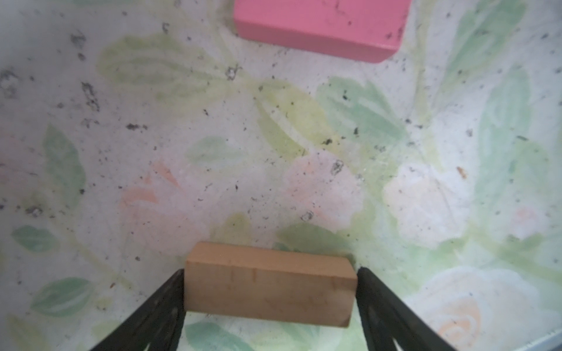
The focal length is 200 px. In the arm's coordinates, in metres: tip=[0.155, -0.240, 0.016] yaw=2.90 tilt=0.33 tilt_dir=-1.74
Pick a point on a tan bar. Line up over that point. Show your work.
Tan bar: at (270, 288)
Where the gripper would land: (272, 283)
Gap right in the image ≈ -0.001 m
Gap up in the image ≈ 0.003 m
Image right, in the arm's axes = (cos(yaw), sin(yaw)) = (cos(2.90), sin(2.90)) = (-0.971, 0.239)
Image up, in the arm's axes = (-sin(yaw), cos(yaw)) = (-0.239, -0.971)
Move = gap right · image right + gap up · image up = -0.001 · (-0.971, 0.239) + 0.003 · (-0.239, -0.971) = (0.000, -0.003) m
Target = tip + move = (0.155, -0.240) + (0.000, -0.003) = (0.155, -0.243) m
Distance to move = √(0.000² + (-0.003)²) = 0.003 m
Lined up already (within 0.02 m)? 0.003 < 0.02, so yes
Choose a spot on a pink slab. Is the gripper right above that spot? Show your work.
Pink slab: at (322, 27)
Where the gripper would land: (272, 283)
Gap right in the image ≈ 0.018 m
Gap up in the image ≈ 0.099 m
Image right, in the arm's axes = (cos(yaw), sin(yaw)) = (cos(2.90), sin(2.90)) = (-0.971, 0.239)
Image up, in the arm's axes = (-sin(yaw), cos(yaw)) = (-0.239, -0.971)
Move = gap right · image right + gap up · image up = 0.018 · (-0.971, 0.239) + 0.099 · (-0.239, -0.971) = (-0.041, -0.092) m
Target = tip + move = (0.155, -0.240) + (-0.041, -0.092) = (0.114, -0.332) m
Distance to move = √((-0.041)² + (-0.092)²) = 0.101 m
Lined up (within 0.02 m)? 0.101 ≥ 0.02, so no
